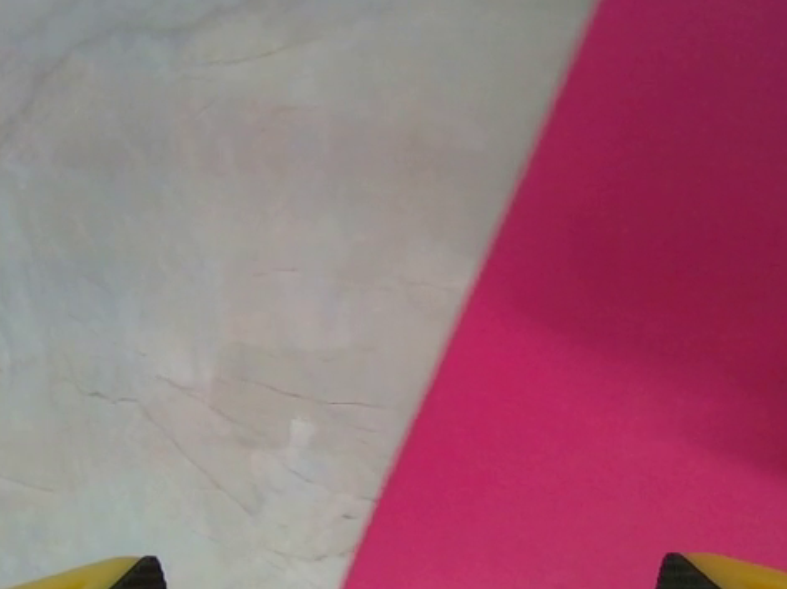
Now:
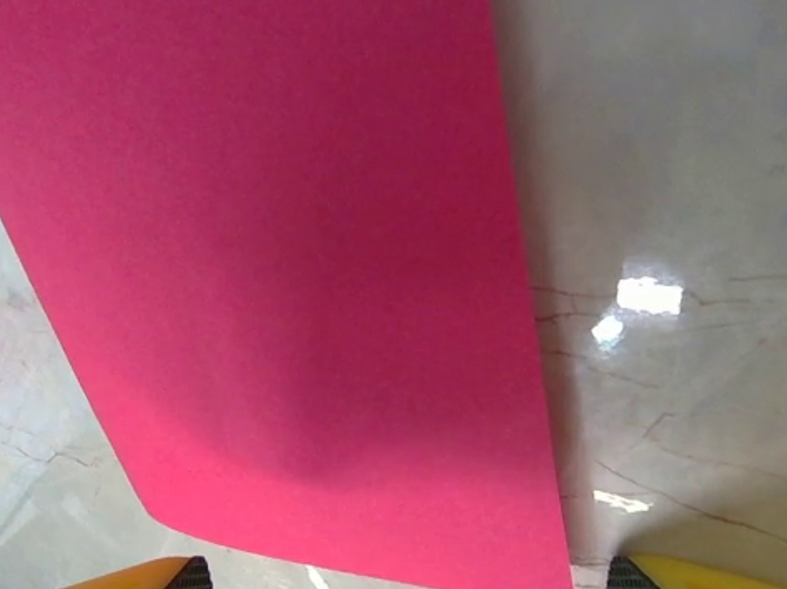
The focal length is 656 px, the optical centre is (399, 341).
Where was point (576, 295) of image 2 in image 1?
out of view
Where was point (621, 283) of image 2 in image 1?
out of view
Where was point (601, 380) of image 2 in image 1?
out of view
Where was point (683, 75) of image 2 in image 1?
out of view
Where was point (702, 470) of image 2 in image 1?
out of view
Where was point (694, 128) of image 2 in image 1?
out of view
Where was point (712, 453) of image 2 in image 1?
out of view
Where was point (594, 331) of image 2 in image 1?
out of view
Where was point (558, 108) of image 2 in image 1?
out of view
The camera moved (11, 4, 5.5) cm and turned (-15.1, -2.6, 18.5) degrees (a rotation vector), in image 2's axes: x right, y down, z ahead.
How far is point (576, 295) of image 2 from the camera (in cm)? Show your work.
Match in image 1: out of view, so can't triangulate
Depth by eye ≈ 7.2 cm
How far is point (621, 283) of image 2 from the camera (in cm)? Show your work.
Match in image 1: out of view, so can't triangulate
Depth by eye ≈ 6.9 cm
